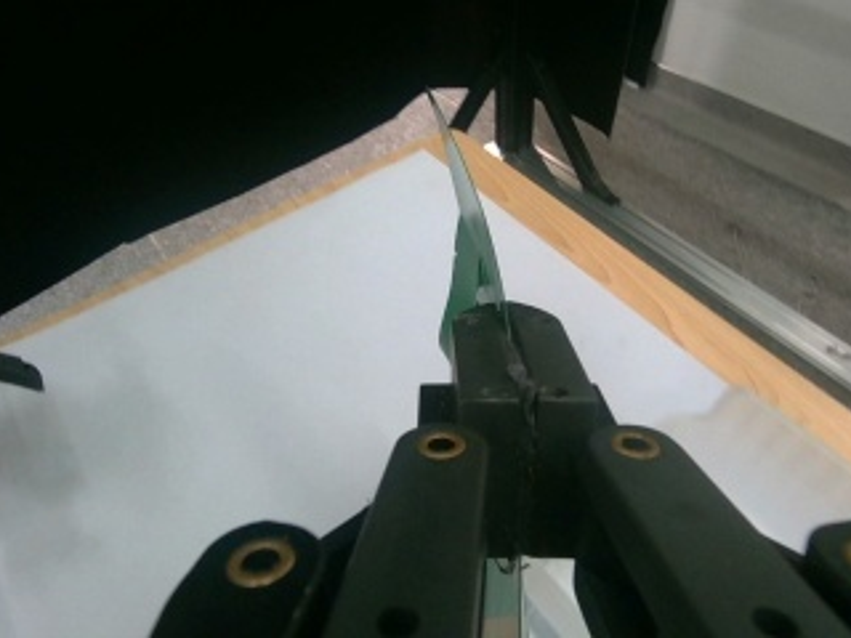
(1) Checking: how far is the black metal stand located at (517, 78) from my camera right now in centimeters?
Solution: Looking through the camera, the black metal stand located at (517, 78) is about 147.4cm away.
